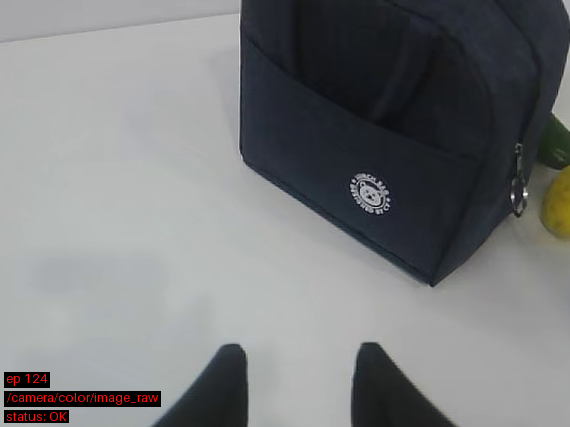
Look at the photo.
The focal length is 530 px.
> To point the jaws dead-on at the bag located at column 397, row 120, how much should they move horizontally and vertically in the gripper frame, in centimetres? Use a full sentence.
Lining the jaws up with the bag located at column 397, row 120 requires a translation of 6.2 cm to the right and 2.5 cm up.
